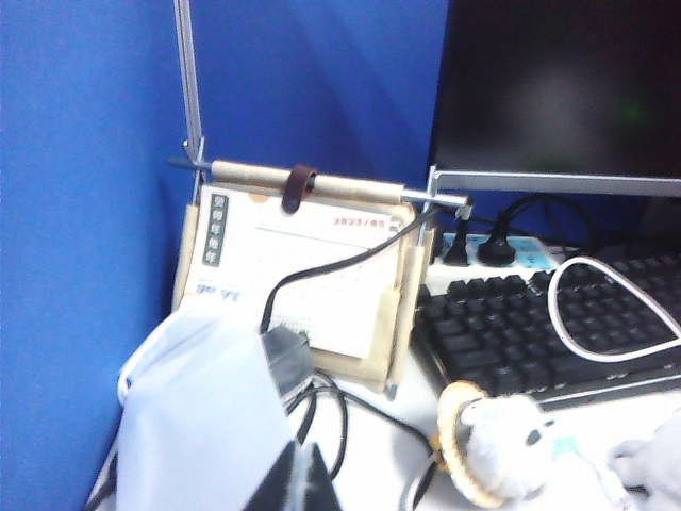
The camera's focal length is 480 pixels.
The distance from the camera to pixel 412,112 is 54.3 cm.
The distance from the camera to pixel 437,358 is 39.2 cm.
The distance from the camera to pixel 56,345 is 25.6 cm.
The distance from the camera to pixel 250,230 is 39.1 cm.
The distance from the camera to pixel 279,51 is 50.9 cm.
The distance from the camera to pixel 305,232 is 38.0 cm.
